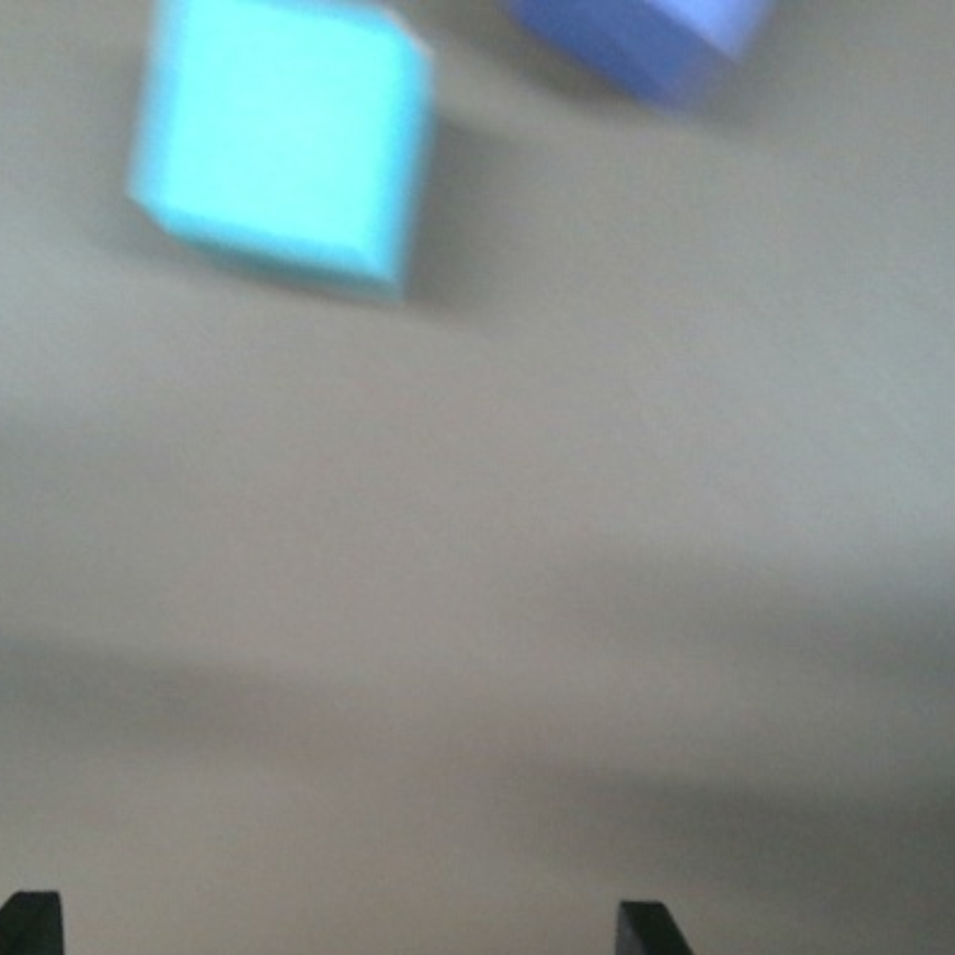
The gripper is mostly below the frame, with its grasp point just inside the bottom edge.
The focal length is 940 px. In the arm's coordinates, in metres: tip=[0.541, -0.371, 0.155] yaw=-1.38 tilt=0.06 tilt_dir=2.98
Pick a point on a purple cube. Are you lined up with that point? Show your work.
Purple cube: pixel (660, 49)
Going straight down, the gripper lands at: (379, 705)
Error right in the picture ≈ 0.082 m
Error up in the picture ≈ 0.192 m
Picture right, in the arm's axes = (cos(yaw), sin(yaw)) = (cos(-1.38), sin(-1.38)) = (0.190, -0.982)
Picture up, in the arm's axes = (-sin(yaw), cos(yaw)) = (0.982, 0.190)
Move = error right * picture right + error up * picture up = 0.082 * (0.190, -0.982) + 0.192 * (0.982, 0.190) = (0.204, -0.044) m
Goal = tip + move = (0.541, -0.371) + (0.204, -0.044) = (0.745, -0.415) m
Length of the move = sqrt(0.204^2 + (-0.044)^2) = 0.209 m
Lined up (within 0.02 m)? 0.209 >= 0.02, so no
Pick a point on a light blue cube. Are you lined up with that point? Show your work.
Light blue cube: pixel (282, 139)
Going straight down, the gripper lands at: (379, 705)
Error right in the picture ≈ -0.018 m
Error up in the picture ≈ 0.166 m
Picture right, in the arm's axes = (cos(yaw), sin(yaw)) = (cos(-1.38), sin(-1.38)) = (0.190, -0.982)
Picture up, in the arm's axes = (-sin(yaw), cos(yaw)) = (0.982, 0.190)
Move = error right * picture right + error up * picture up = -0.018 * (0.190, -0.982) + 0.166 * (0.982, 0.190) = (0.160, 0.049) m
Goal = tip + move = (0.541, -0.371) + (0.160, 0.049) = (0.701, -0.322) m
Length of the move = sqrt(0.160^2 + 0.049^2) = 0.167 m
Lined up (within 0.02 m)? 0.167 >= 0.02, so no
